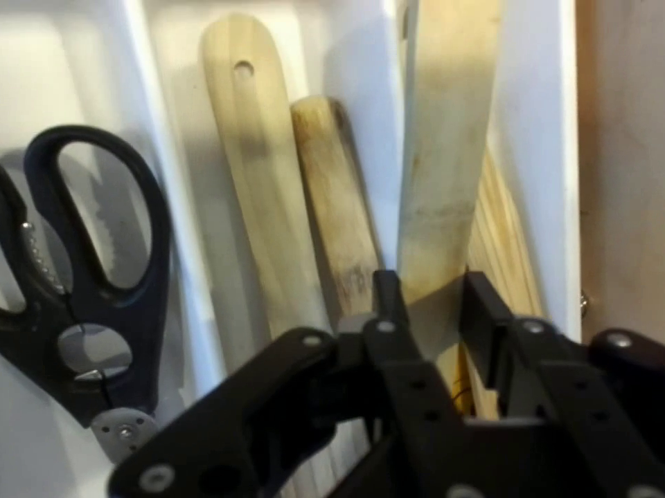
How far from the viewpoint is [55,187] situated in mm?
167

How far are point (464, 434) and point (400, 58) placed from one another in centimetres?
15.5

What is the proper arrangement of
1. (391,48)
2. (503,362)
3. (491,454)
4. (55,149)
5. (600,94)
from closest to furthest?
(491,454) < (503,362) < (55,149) < (391,48) < (600,94)

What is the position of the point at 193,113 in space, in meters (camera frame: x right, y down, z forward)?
(-0.054, -0.053, 0.200)

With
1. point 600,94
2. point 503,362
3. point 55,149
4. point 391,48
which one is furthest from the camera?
point 600,94

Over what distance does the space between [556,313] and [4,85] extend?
0.261 metres

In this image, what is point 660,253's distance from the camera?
0.233m

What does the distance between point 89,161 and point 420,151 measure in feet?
0.419

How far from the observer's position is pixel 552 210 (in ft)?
0.832

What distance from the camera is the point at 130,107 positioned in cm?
18.6

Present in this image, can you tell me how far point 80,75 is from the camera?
0.608ft

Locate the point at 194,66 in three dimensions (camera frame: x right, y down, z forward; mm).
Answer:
(-53, -71, 198)

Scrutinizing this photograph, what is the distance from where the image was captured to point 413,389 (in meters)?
0.095

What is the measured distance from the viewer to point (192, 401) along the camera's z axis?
223 millimetres

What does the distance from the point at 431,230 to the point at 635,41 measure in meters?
0.147

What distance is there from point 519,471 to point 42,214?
15.9 cm

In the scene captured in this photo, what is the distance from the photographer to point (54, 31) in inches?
7.08

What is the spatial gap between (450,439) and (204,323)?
12.4 cm

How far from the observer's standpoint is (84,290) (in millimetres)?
179

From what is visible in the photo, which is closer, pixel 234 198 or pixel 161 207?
pixel 161 207

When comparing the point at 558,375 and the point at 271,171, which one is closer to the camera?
the point at 558,375

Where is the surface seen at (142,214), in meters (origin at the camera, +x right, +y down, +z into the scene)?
(-0.077, -0.014, 0.205)

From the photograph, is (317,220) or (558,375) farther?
(317,220)
